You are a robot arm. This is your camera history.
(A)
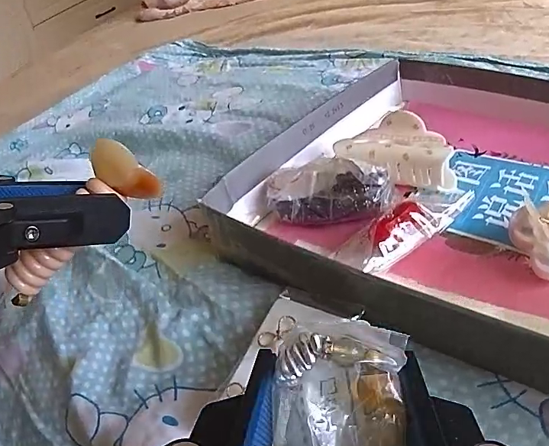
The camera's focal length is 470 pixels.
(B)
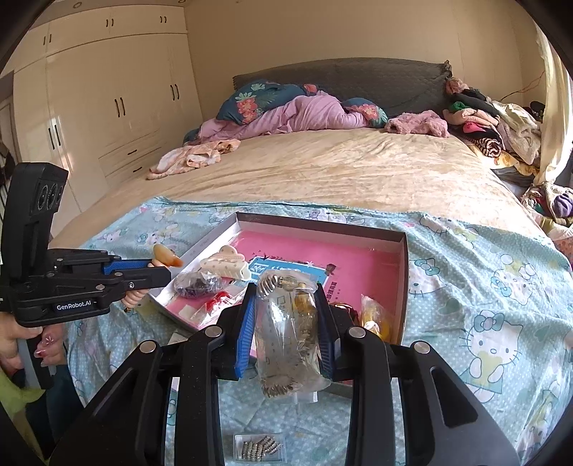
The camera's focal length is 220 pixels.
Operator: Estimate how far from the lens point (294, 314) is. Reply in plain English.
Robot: Depth: 9.6cm.
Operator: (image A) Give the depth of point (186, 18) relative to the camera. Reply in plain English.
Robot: The depth is 94.2cm.
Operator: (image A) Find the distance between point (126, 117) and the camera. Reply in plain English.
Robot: 49.2cm.
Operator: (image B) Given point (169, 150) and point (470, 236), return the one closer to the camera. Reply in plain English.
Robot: Point (470, 236) is closest.
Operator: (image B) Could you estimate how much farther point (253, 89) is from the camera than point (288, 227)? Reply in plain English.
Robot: Close to 89.5cm.
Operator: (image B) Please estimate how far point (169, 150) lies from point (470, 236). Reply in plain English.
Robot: Estimated: 277.0cm.
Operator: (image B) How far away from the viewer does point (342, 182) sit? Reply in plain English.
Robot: It's roughly 54.4cm from the lens.
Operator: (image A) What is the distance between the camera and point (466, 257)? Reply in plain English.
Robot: I'd say 22.2cm.
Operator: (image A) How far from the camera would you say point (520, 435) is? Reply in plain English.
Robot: Somewhere near 14.6cm.
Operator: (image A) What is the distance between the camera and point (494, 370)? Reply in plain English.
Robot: The camera is 16.7cm from point (494, 370).
